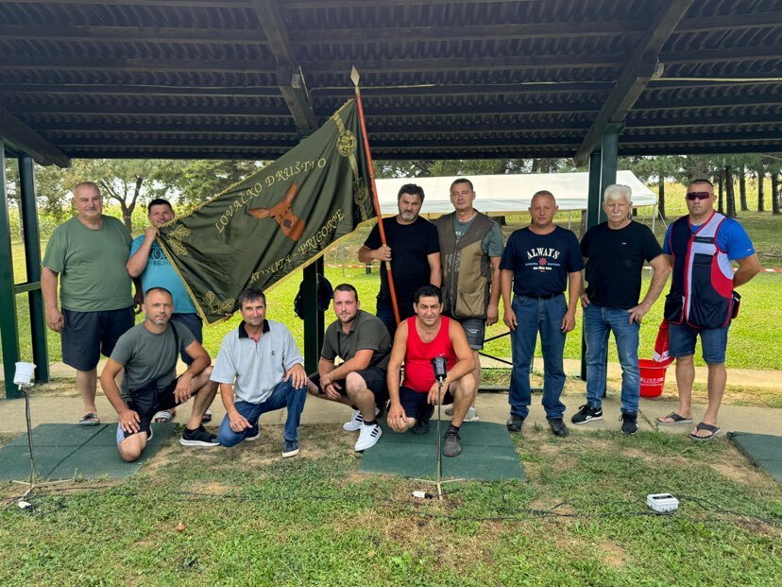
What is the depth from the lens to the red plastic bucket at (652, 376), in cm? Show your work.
Edge pixels: (652, 359), (652, 398)
Actual size parallel to the image plane: about 36.6 cm
Apparent size = 398 - 359 = 39 px
Focal length: about 550 px
Distance = focal length * actual size / apparent size = 550 * 36.6 / 39 = 516.2 cm
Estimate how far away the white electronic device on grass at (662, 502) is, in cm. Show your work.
Edge pixels: (646, 502), (679, 502)
Actual size parallel to the image plane: about 19.2 cm
Apparent size = 679 - 646 = 33 px
Distance = focal length * actual size / apparent size = 550 * 19.2 / 33 = 320.0 cm
